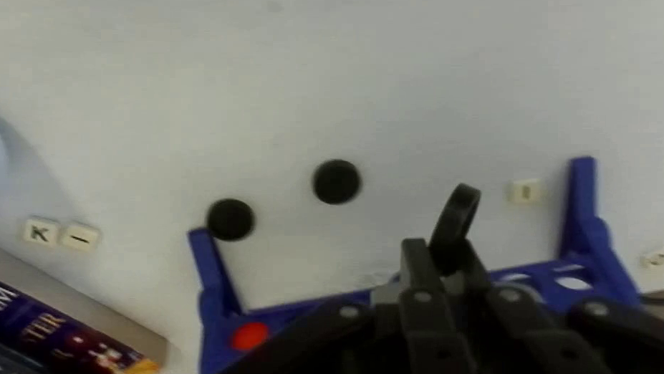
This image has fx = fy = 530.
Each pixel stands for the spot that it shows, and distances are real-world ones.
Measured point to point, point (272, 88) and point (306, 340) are 8.4 in apart.
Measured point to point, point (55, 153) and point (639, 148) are 14.4 in apart.
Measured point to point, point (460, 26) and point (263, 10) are 4.1 in apart.
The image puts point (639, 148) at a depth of 13.6 in.
